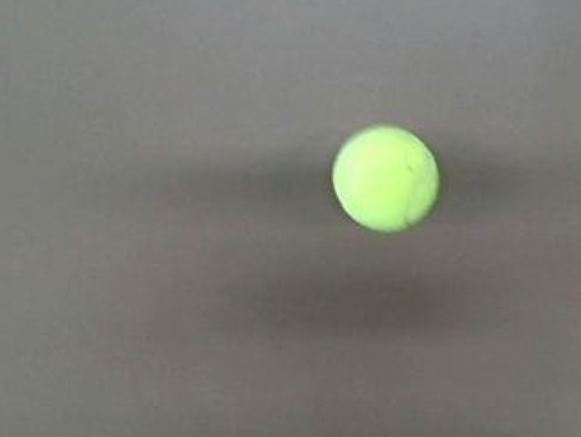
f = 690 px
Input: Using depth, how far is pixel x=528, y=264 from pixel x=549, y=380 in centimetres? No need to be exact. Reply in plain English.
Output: It comes to 9 centimeters.
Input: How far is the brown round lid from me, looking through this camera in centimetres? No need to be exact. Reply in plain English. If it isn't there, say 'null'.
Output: null
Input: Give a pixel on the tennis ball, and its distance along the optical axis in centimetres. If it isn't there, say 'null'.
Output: x=387, y=181, 41 centimeters
